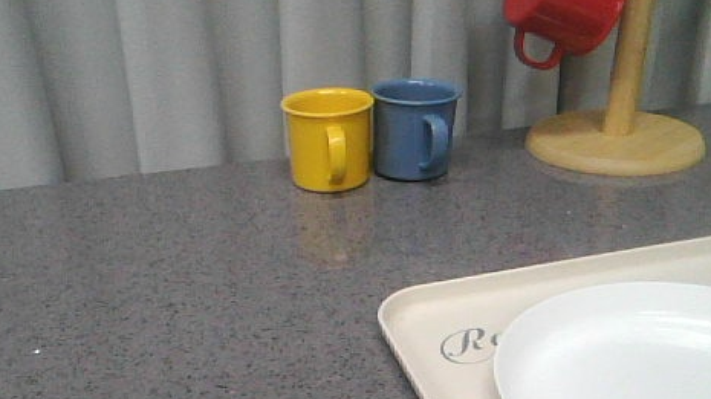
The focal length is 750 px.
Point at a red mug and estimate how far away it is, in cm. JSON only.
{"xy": [575, 12], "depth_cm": 57.5}
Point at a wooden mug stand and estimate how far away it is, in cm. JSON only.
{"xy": [620, 139], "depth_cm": 66.0}
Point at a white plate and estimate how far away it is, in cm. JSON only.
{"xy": [662, 398], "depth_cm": 36.3}
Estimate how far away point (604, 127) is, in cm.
67.5
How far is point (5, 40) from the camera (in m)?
0.597
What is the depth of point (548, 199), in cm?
58.6
